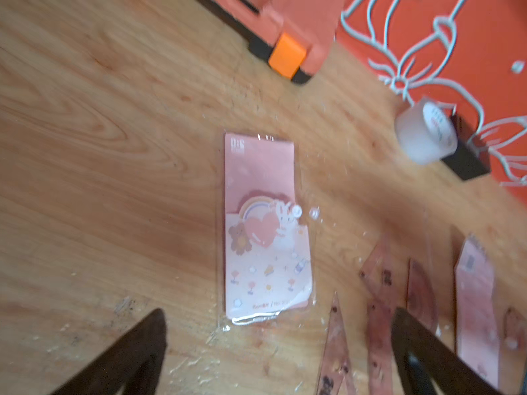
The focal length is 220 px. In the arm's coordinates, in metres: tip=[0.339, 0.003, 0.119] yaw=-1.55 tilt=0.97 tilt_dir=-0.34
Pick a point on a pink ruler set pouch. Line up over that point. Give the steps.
Pink ruler set pouch: pixel (267, 256)
Spot straight below the gripper: (218, 309)
Offset right in the image ≈ 0.039 m
Offset up in the image ≈ 0.040 m
Image right, in the arm's axes = (cos(yaw), sin(yaw)) = (cos(-1.55), sin(-1.55)) = (0.021, -1.000)
Image up, in the arm's axes = (-sin(yaw), cos(yaw)) = (1.000, 0.021)
Move = offset right · image right + offset up · image up = 0.039 · (0.021, -1.000) + 0.040 · (1.000, 0.021) = (0.041, -0.038) m
Goal = tip + move = (0.339, 0.003) + (0.041, -0.038) = (0.380, -0.035) m
Distance to move = √(0.041² + (-0.038)²) = 0.056 m
Lined up before the move (within 0.02 m)? 0.056 ≥ 0.02, so no
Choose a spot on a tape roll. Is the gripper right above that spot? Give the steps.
Tape roll: pixel (425, 132)
Spot straight below the gripper: (218, 309)
Offset right in the image ≈ 0.286 m
Offset up in the image ≈ 0.227 m
Image right, in the arm's axes = (cos(yaw), sin(yaw)) = (cos(-1.55), sin(-1.55)) = (0.021, -1.000)
Image up, in the arm's axes = (-sin(yaw), cos(yaw)) = (1.000, 0.021)
Move = offset right · image right + offset up · image up = 0.286 · (0.021, -1.000) + 0.227 · (1.000, 0.021) = (0.233, -0.281) m
Goal = tip + move = (0.339, 0.003) + (0.233, -0.281) = (0.572, -0.278) m
Distance to move = √(0.233² + (-0.281)²) = 0.365 m
Lined up (within 0.02 m)? 0.365 ≥ 0.02, so no
